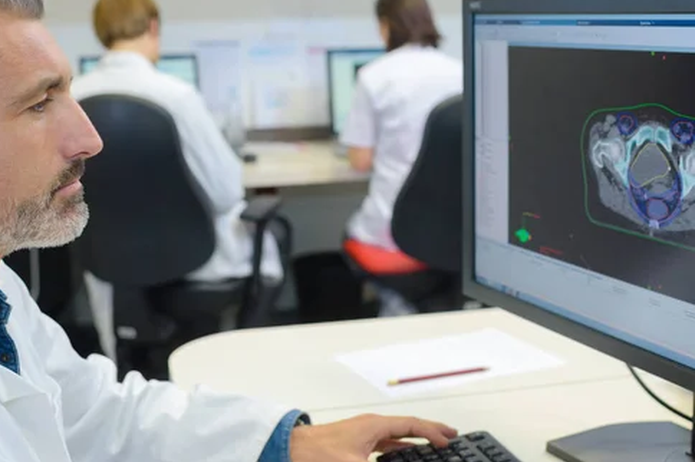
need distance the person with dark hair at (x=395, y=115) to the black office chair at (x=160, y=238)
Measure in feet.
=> 2.9
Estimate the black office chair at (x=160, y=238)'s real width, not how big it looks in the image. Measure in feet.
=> 1.9
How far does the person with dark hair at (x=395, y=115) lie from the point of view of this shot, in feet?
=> 15.9
